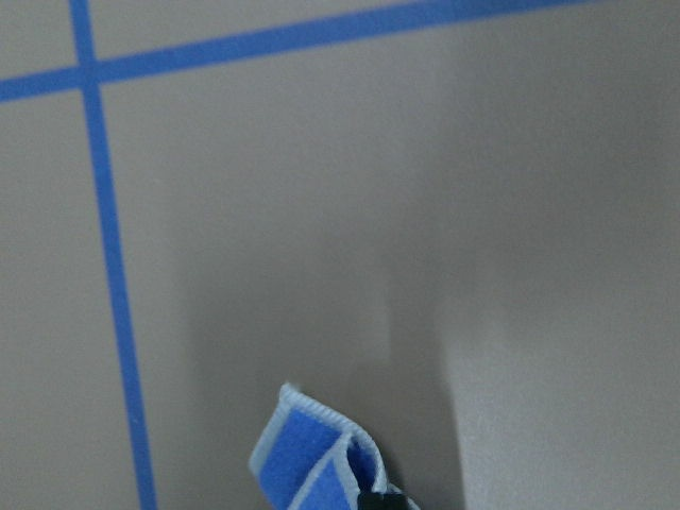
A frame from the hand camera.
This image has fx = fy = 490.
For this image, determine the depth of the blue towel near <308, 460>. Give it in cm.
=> Roughly 20.2 centimetres
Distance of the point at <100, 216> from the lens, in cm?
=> Roughly 21.7 centimetres
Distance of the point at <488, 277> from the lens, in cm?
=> Roughly 18.0 centimetres
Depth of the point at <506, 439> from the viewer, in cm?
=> Roughly 18.6 centimetres
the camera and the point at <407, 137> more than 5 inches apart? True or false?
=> True
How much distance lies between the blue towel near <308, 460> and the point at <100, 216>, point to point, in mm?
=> Roughly 139 millimetres
